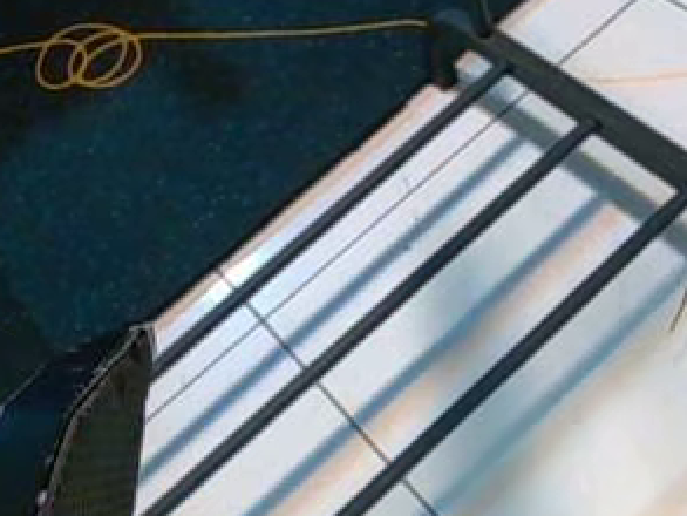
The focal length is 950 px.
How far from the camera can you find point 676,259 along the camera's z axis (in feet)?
2.778

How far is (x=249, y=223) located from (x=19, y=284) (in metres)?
0.269

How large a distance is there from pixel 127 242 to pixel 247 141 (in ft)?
0.573

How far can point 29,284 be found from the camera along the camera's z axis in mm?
1038

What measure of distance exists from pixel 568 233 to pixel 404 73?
0.961ft

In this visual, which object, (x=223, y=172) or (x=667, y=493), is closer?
(x=667, y=493)

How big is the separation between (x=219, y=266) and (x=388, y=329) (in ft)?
0.694

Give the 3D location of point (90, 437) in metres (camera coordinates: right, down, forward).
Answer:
(-0.023, 0.017, 0.088)

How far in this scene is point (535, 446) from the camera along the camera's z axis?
2.619ft

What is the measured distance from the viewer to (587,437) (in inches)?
31.34

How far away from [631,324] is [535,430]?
0.129 meters

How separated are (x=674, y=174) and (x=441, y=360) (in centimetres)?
25.9

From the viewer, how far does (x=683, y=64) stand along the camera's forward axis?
0.922 meters

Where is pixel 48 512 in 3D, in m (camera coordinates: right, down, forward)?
(-0.024, 0.021, 0.077)

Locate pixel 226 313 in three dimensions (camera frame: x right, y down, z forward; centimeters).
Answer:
(-10.2, 4.8, 82.4)

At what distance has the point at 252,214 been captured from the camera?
100.6 centimetres

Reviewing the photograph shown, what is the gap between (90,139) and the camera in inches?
44.87

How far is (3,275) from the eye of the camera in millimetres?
1053

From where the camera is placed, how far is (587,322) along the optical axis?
2.751 feet
